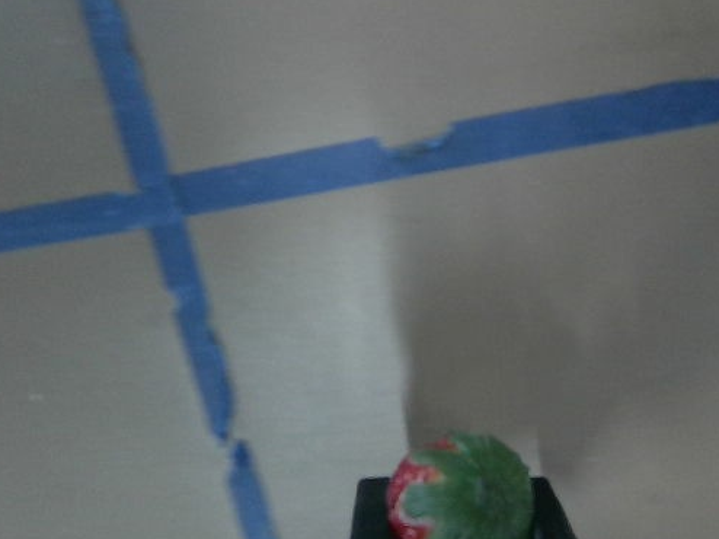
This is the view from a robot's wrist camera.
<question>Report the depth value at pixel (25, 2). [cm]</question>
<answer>~15.7 cm.</answer>
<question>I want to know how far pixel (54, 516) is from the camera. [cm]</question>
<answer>~19.6 cm.</answer>
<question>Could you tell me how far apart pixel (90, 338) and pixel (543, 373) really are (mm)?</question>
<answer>~114 mm.</answer>
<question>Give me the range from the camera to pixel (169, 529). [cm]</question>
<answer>~19.0 cm.</answer>
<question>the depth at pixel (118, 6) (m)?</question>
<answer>~0.153 m.</answer>
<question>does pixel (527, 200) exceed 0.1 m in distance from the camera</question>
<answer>Yes.</answer>
